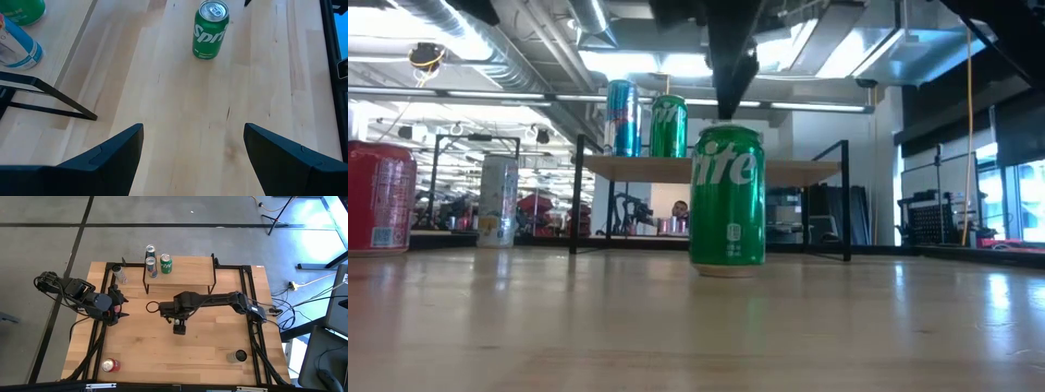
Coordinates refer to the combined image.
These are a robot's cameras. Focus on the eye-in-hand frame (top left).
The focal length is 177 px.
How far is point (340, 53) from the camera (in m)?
0.425
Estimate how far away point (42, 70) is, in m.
0.249
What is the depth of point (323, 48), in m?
0.437
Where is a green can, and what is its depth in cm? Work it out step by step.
Pixel: (211, 30)
Opposite edges: (194, 28), (225, 30)
Apparent span = √((225 - 194)² + (30 - 28)²) = 31 px
True span ≈ 6.0 cm
Depth = focal length · true span / apparent span = 177 · 6.0 / 31 = 34.3 cm
